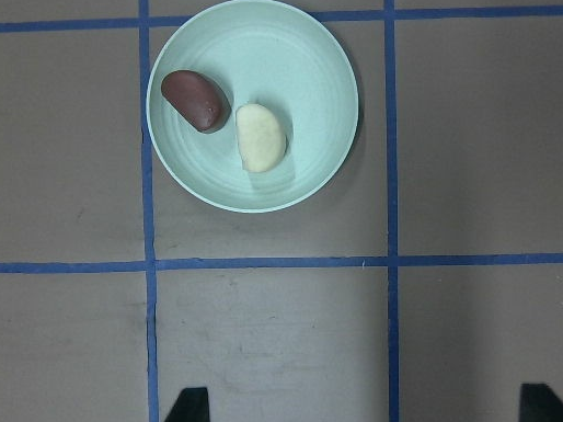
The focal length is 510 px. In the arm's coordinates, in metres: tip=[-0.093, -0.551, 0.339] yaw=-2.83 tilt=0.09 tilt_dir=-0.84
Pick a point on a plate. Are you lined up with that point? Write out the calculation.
Plate: at (309, 72)
Where the gripper would land: (347, 265)
Offset right in the image ≈ -0.036 m
Offset up in the image ≈ 0.190 m
Image right, in the arm's axes = (cos(yaw), sin(yaw)) = (cos(-2.83), sin(-2.83)) = (-0.952, -0.307)
Image up, in the arm's axes = (-sin(yaw), cos(yaw)) = (0.307, -0.952)
Move = offset right × image right + offset up × image up = -0.036 × (-0.952, -0.307) + 0.190 × (0.307, -0.952) = (0.093, -0.170) m
Target = tip + move = (-0.093, -0.551) + (0.093, -0.170) = (0.000, -0.721) m
Length of the move = √(0.093² + (-0.170)²) = 0.194 m
Lined up (within 0.02 m)? 0.194 ≥ 0.02, so no
